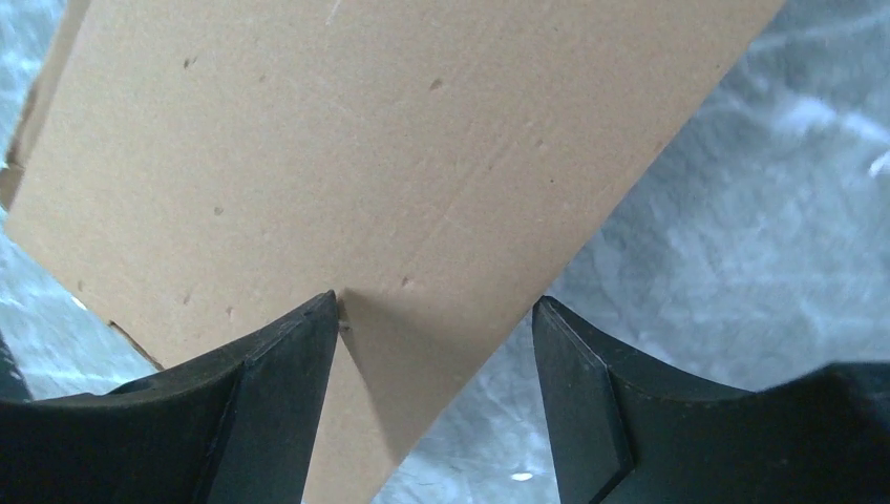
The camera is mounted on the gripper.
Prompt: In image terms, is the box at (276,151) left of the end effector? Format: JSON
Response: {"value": true}

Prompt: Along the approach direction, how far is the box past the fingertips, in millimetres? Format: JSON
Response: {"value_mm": 38}

